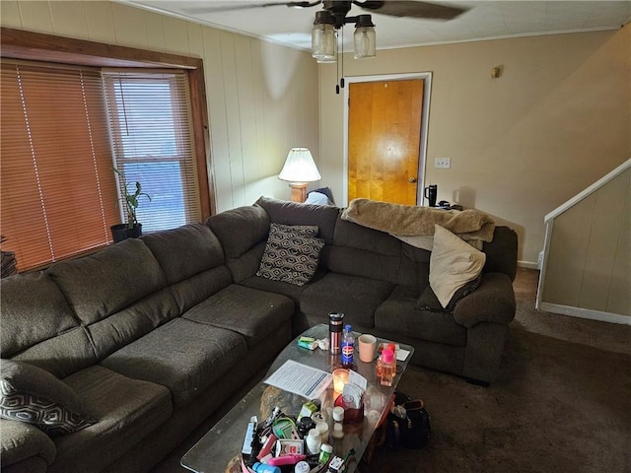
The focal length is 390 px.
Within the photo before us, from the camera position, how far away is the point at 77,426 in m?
1.54

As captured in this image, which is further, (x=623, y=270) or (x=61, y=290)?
(x=623, y=270)

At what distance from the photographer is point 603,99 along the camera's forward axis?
3648mm

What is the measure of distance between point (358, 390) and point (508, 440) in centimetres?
95

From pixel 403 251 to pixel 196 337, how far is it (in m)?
1.61

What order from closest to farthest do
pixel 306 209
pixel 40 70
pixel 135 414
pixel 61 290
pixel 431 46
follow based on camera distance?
1. pixel 135 414
2. pixel 61 290
3. pixel 40 70
4. pixel 306 209
5. pixel 431 46

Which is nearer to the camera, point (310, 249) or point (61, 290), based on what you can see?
point (61, 290)

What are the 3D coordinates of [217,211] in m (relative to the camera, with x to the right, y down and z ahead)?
(-0.90, -0.23, 3.61)

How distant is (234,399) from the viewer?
2336 millimetres

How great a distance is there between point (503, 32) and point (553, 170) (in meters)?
1.44

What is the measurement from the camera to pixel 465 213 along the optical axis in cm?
277

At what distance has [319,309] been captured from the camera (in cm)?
276

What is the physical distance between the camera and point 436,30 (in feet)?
11.6

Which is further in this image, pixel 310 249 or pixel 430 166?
pixel 430 166

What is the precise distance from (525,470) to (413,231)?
155cm

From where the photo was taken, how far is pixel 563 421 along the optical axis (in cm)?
212

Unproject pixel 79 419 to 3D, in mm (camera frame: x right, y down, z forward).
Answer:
(-936, 725, 1558)

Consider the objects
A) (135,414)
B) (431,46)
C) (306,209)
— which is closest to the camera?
(135,414)

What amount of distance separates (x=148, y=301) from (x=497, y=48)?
12.8 feet

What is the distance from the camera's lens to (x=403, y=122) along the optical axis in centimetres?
446

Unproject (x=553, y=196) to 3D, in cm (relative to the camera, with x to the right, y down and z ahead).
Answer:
(243, -41, 401)

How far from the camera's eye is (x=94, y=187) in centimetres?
301

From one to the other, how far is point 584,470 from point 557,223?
186 centimetres
